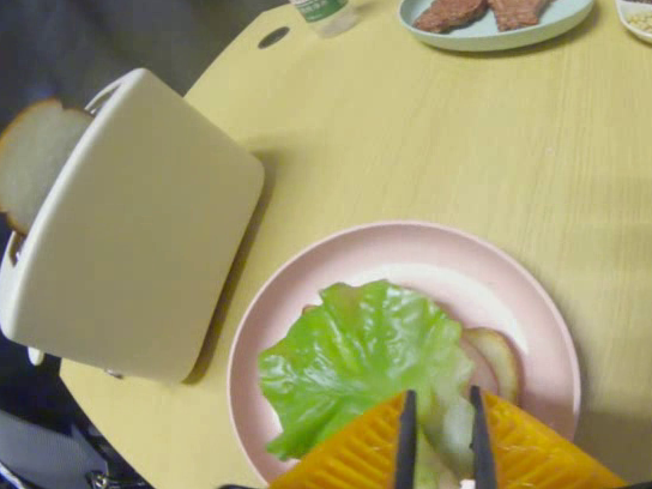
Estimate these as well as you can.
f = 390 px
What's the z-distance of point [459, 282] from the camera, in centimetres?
20.8 centimetres
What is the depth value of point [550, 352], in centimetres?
15.9 centimetres
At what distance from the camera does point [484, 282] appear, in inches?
7.8 inches
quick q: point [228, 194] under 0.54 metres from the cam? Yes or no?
yes
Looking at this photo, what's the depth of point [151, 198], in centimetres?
25.7 centimetres
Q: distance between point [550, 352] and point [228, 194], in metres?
0.266 metres
